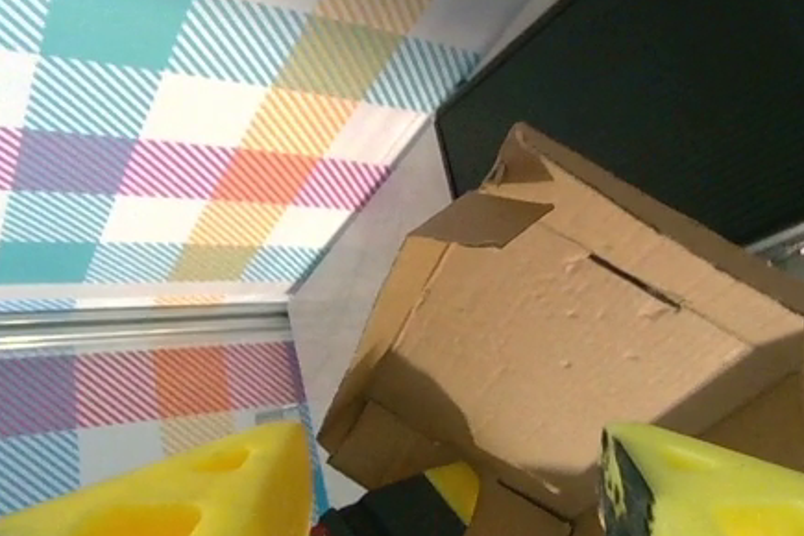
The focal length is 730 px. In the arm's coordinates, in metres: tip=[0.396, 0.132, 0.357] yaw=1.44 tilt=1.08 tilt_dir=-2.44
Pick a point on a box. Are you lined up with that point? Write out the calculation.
Box: pixel (557, 307)
Going straight down, the gripper lands: right of the image
Error right in the image: about -0.144 m
Error up in the image: about 0.021 m
Image right, in the arm's axes = (cos(yaw), sin(yaw)) = (cos(1.44), sin(1.44)) = (0.130, 0.991)
Image up, in the arm's axes = (-sin(yaw), cos(yaw)) = (-0.991, 0.130)
Move = error right * image right + error up * image up = -0.144 * (0.130, 0.991) + 0.021 * (-0.991, 0.130) = (-0.040, -0.140) m
Goal = tip + move = (0.396, 0.132) + (-0.040, -0.140) = (0.356, -0.008) m
Length of the move = sqrt((-0.040)^2 + (-0.140)^2) = 0.146 m
Lined up (within 0.02 m)? 0.146 >= 0.02, so no
